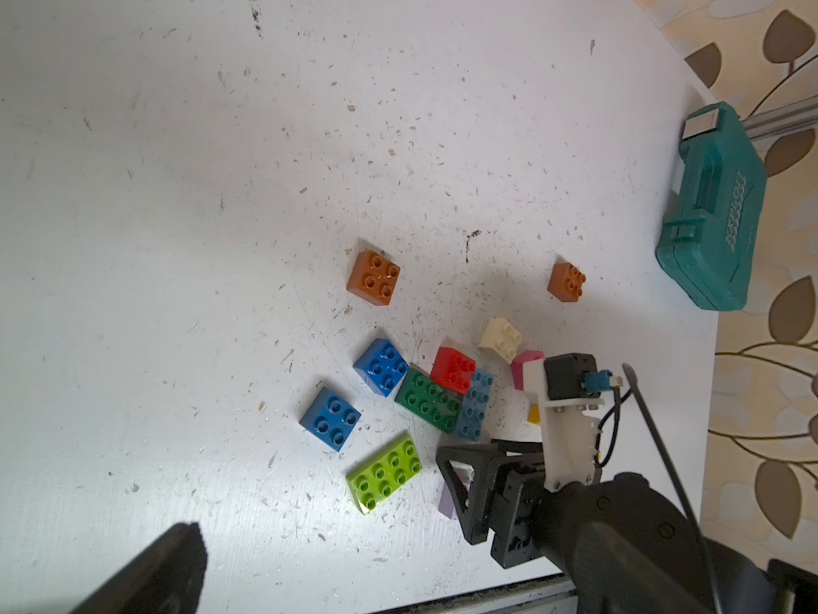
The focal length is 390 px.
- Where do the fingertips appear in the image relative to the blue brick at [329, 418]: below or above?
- Below
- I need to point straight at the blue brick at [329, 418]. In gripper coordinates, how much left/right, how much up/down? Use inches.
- 1.8 inches left / 3.8 inches down
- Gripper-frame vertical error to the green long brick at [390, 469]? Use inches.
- 6.2 inches down
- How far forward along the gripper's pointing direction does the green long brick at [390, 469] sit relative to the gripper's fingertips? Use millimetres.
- About 175 millimetres
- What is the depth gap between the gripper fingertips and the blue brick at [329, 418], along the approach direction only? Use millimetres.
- About 163 millimetres
